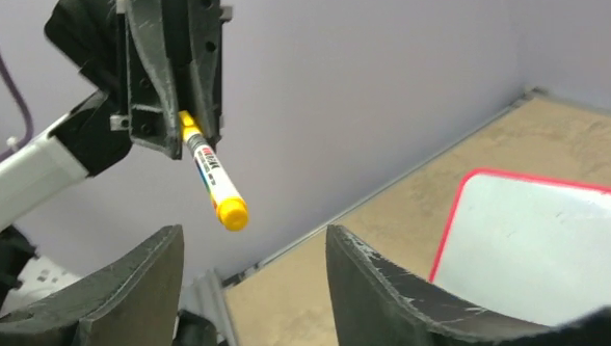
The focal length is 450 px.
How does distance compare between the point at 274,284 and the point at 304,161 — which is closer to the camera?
the point at 274,284

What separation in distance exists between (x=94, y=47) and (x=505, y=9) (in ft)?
2.647

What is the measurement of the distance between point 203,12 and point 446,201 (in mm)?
597

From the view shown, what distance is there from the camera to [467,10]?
2.834 ft

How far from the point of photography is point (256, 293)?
794 millimetres

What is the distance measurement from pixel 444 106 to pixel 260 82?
1.260 feet

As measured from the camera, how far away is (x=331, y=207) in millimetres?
928

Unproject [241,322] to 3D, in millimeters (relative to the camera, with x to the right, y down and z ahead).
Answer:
(-107, 247, 749)

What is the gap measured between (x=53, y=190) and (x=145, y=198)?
36.9 cm

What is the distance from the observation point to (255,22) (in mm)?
737

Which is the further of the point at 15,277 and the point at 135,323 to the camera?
the point at 15,277

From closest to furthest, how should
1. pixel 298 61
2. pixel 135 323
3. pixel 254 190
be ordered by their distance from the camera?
pixel 135 323
pixel 298 61
pixel 254 190

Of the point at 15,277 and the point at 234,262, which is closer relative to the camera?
the point at 15,277

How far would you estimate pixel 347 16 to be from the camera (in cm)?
78.7

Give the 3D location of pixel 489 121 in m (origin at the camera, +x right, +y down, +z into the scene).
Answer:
(0.367, -0.105, 0.942)

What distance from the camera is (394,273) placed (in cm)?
10.4

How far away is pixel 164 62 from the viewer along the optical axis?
0.864ft

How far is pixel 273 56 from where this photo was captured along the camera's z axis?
0.770 m

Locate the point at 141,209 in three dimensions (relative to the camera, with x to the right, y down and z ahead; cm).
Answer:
(-29.6, 6.6, 79.3)

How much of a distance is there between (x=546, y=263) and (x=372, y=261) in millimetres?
402

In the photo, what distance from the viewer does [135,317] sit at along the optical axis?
92mm

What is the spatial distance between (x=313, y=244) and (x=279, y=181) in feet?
0.442

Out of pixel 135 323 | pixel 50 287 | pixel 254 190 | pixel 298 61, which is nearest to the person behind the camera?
pixel 135 323
